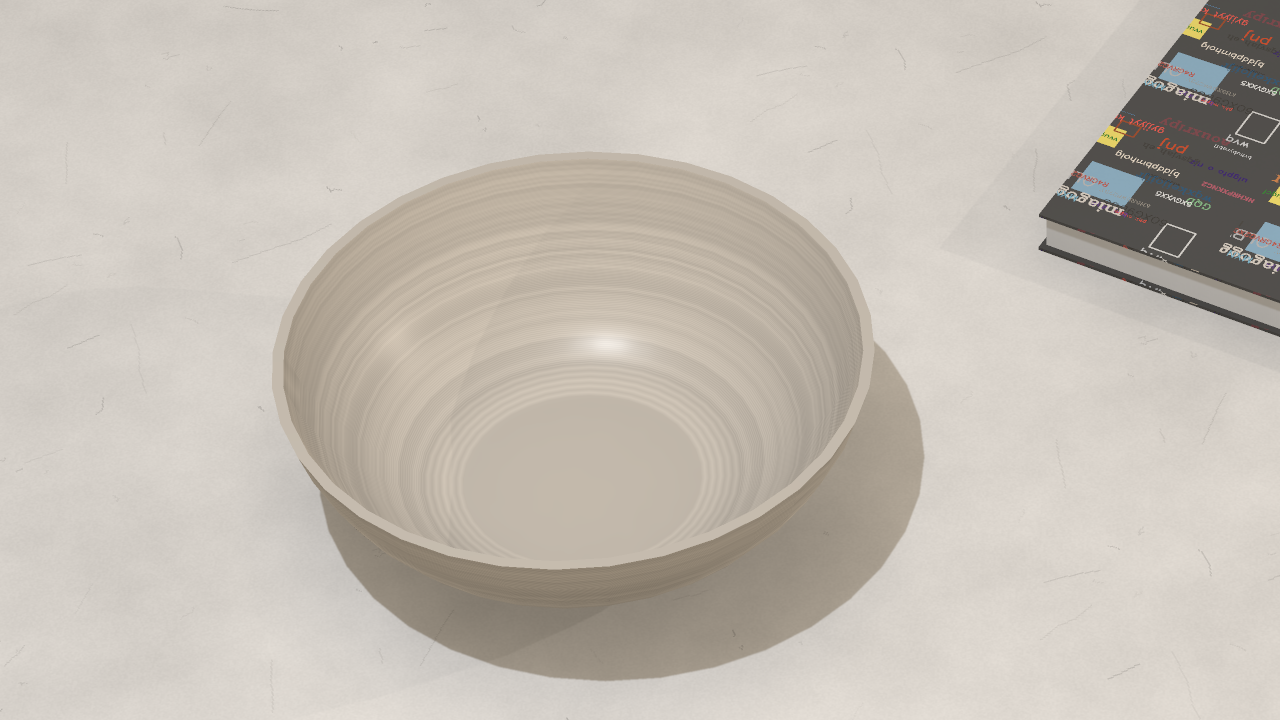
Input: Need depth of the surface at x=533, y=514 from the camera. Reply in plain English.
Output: The distance from the camera to the surface at x=533, y=514 comes out to 1.29 m.
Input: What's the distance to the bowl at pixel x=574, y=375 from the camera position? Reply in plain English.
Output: The estimated depth of the bowl at pixel x=574, y=375 from the camera is 1.33 m.
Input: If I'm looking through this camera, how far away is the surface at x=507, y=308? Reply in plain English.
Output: Measured from the camera, the surface at x=507, y=308 is 1.33 m away.
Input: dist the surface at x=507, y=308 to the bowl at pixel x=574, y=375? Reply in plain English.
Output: From the surface at x=507, y=308 to the bowl at pixel x=574, y=375 it is 0.03 m.
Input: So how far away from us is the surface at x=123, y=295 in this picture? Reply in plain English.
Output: The estimated depth of the surface at x=123, y=295 from the camera is 1.37 m.
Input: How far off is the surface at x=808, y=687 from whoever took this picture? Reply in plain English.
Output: The estimated depth of the surface at x=808, y=687 from the camera is 1.25 m.
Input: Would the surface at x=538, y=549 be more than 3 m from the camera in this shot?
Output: no
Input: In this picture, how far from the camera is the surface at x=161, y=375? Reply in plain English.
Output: The surface at x=161, y=375 sits 1.34 m from the camera.
